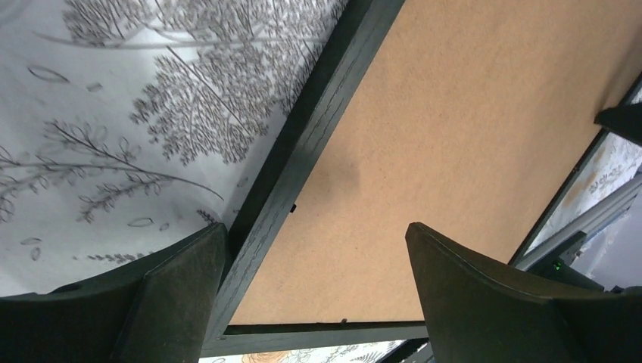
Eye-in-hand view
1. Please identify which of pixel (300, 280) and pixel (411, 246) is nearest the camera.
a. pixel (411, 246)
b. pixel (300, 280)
a. pixel (411, 246)
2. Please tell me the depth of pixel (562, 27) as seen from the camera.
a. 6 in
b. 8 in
b. 8 in
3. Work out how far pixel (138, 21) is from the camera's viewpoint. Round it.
4 in
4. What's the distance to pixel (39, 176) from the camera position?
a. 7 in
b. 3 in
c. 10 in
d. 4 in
d. 4 in
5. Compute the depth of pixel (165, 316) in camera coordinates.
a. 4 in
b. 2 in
a. 4 in
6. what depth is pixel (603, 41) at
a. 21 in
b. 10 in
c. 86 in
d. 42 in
b. 10 in
